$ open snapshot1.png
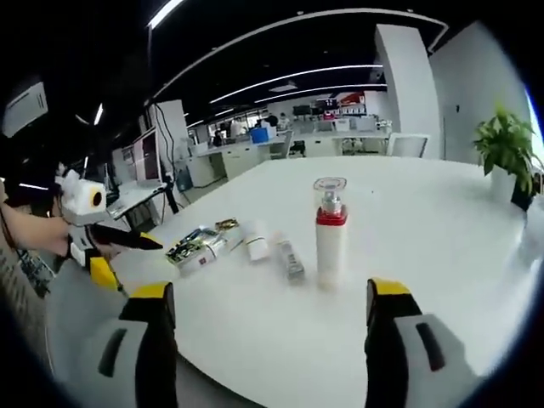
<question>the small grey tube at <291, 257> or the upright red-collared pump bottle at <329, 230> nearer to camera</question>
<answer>The upright red-collared pump bottle.</answer>
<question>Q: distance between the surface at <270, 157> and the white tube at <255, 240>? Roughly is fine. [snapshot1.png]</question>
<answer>Roughly 110 in.</answer>
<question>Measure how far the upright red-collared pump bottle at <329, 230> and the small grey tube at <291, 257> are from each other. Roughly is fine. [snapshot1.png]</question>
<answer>Roughly 4 in.</answer>
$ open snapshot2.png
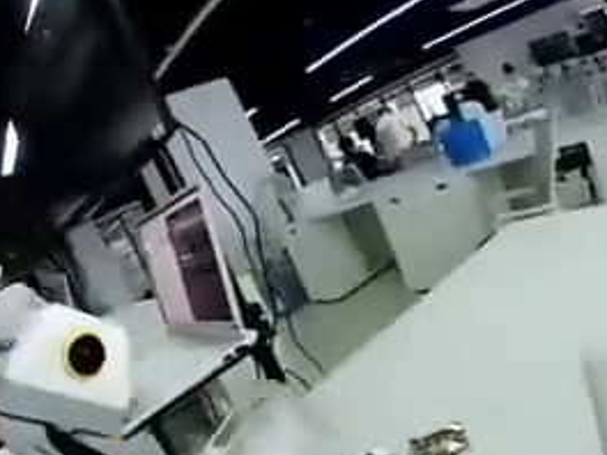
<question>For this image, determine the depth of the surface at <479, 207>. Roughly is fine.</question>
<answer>Roughly 106 in.</answer>
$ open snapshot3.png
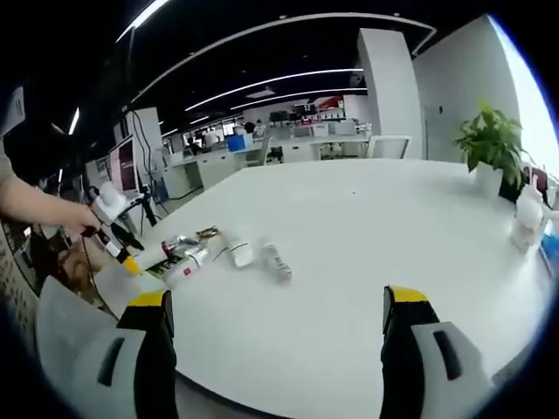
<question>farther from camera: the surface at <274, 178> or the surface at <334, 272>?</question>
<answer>The surface at <274, 178>.</answer>
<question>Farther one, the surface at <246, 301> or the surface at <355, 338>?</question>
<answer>The surface at <246, 301>.</answer>
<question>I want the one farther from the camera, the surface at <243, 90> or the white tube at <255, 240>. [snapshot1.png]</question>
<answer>The surface at <243, 90>.</answer>
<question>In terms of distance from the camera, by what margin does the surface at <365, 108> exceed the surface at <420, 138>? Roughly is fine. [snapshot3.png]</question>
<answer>Roughly 110 in.</answer>
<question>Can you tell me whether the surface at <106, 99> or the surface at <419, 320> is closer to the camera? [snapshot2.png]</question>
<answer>The surface at <106, 99>.</answer>
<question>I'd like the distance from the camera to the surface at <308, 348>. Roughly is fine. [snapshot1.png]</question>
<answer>Roughly 7 in.</answer>
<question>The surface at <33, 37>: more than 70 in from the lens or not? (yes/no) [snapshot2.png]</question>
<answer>No.</answer>
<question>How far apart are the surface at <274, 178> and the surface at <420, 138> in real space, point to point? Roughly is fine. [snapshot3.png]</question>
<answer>Roughly 101 in.</answer>
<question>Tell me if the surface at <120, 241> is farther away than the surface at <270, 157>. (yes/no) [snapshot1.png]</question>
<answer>No.</answer>
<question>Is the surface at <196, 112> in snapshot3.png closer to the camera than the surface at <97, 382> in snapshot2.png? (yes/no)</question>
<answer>No.</answer>
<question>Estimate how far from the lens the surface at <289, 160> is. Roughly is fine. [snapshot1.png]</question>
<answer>Roughly 47 in.</answer>
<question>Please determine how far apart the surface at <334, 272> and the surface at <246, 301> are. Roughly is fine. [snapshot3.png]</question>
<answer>Roughly 6 in.</answer>
